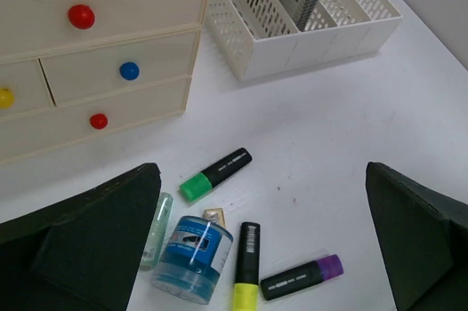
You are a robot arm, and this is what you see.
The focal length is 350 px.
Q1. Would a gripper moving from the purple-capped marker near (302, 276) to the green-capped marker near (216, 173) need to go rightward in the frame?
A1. No.

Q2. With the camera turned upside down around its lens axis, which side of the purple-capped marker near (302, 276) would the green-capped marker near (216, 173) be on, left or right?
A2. Right.

